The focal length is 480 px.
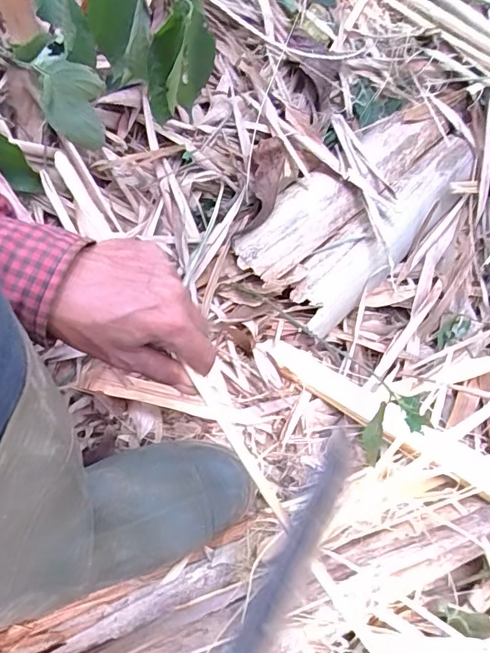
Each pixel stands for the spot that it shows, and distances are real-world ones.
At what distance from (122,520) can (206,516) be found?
0.236 ft

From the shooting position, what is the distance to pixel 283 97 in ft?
2.259

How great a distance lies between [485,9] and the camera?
0.771 meters

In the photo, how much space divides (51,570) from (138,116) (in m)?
0.502

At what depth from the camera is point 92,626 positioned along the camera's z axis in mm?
388

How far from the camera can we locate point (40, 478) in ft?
0.695

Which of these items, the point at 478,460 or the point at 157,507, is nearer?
the point at 157,507

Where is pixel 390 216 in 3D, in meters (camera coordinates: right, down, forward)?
(0.191, -0.143, 0.632)

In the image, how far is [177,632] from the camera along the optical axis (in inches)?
14.88

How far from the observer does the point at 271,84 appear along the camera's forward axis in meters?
0.690

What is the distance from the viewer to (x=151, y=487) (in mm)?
411

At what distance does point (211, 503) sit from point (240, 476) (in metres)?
0.033

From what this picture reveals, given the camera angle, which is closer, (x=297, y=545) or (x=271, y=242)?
(x=297, y=545)

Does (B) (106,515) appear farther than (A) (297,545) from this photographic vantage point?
Yes

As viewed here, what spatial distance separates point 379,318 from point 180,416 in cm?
29.6

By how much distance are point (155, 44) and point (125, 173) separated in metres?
0.224

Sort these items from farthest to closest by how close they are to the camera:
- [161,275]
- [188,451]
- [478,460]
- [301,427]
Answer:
[301,427]
[478,460]
[188,451]
[161,275]

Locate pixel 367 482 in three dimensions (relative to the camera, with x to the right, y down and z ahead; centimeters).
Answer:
(11.9, 15.3, 47.4)

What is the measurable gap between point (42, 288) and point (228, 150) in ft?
1.381

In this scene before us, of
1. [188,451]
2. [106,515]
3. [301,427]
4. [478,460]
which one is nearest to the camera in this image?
[106,515]

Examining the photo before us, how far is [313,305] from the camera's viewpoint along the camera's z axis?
56.9 cm

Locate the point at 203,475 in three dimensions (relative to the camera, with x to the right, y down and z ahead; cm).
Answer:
(-3.6, 12.9, 42.0)

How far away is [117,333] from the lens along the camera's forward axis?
27.8 centimetres
